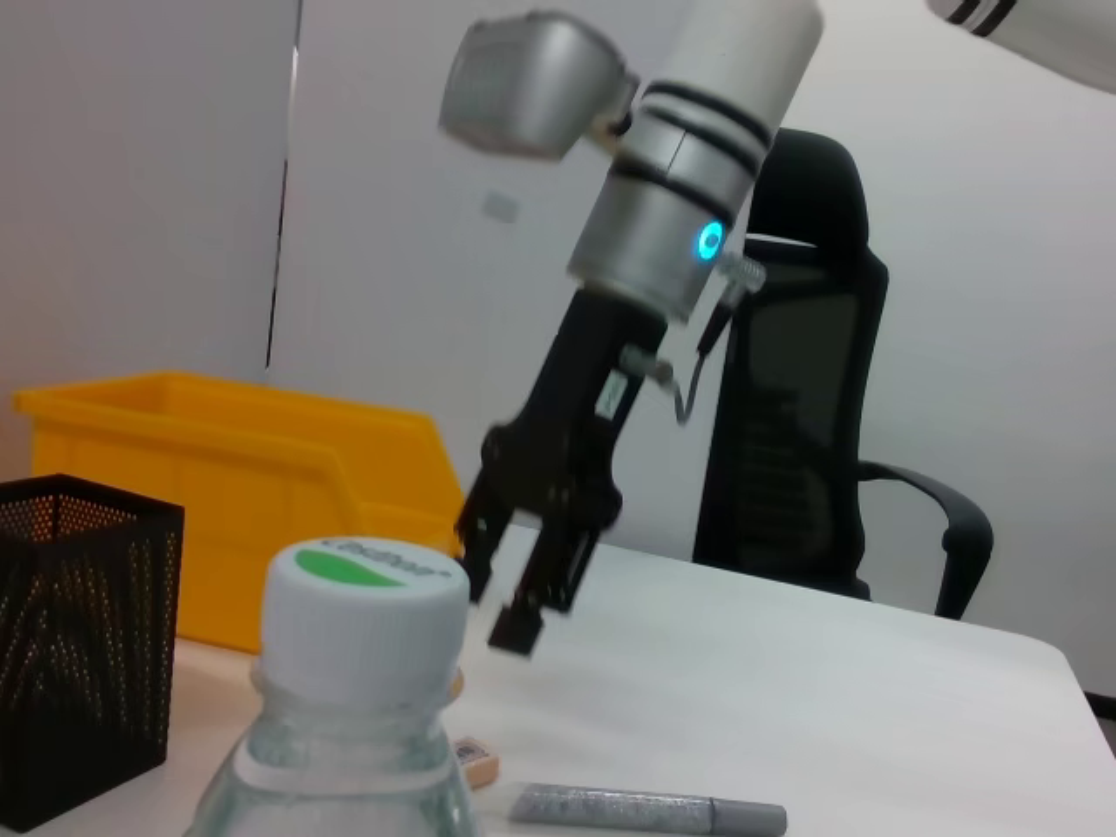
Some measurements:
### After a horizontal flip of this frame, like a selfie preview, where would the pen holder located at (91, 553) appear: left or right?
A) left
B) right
B

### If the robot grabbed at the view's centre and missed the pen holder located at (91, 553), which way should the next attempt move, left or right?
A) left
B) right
A

